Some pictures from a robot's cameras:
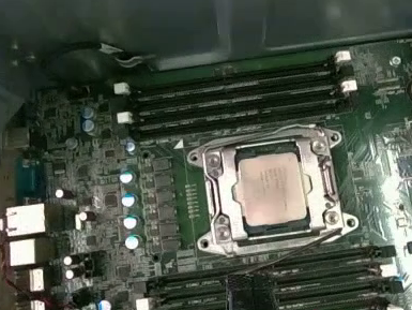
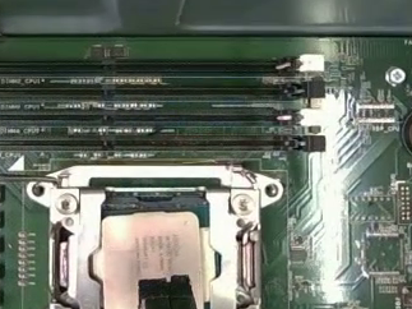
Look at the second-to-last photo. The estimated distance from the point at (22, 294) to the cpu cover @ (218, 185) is 135 millimetres.
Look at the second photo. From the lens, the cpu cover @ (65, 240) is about 199 millimetres away.
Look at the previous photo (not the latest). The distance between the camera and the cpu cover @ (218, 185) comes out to 277 millimetres.
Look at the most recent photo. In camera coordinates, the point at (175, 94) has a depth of 205 millimetres.
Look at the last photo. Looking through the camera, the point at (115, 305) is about 197 millimetres away.
